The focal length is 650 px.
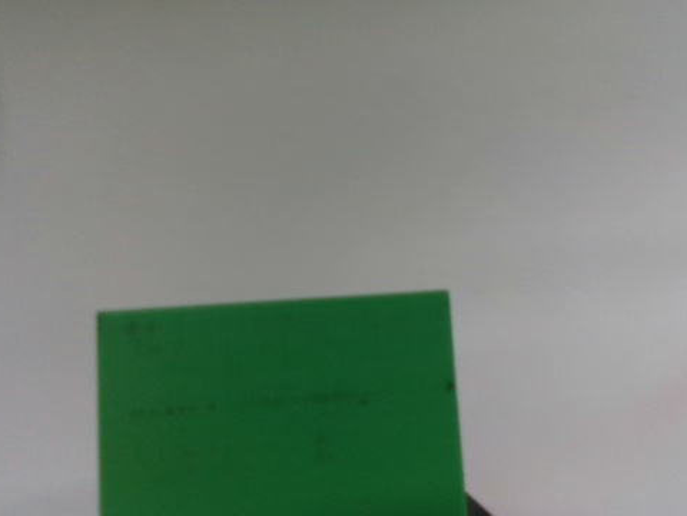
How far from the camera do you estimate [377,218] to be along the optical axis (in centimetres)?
32.2

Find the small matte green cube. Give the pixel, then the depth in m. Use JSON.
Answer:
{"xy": [276, 409], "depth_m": 0.093}

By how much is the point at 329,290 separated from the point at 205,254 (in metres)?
0.07

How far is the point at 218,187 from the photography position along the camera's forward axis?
330 mm

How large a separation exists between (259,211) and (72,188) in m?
0.10

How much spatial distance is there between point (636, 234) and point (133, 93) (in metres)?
0.26

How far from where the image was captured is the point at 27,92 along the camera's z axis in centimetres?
34.5

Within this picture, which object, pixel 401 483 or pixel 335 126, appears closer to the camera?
pixel 401 483

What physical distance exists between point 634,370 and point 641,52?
158mm

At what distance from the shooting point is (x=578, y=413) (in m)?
0.30

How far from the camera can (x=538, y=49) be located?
0.33m

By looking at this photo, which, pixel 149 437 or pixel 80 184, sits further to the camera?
pixel 80 184

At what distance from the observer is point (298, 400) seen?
93 mm

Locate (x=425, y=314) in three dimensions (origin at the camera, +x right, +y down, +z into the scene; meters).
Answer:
(0.012, 0.008, 0.095)

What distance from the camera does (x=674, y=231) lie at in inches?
12.08

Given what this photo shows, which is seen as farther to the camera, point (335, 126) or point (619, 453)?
point (335, 126)

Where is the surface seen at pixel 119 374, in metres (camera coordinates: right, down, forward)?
(-0.032, 0.017, 0.094)

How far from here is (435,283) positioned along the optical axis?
31.4 cm
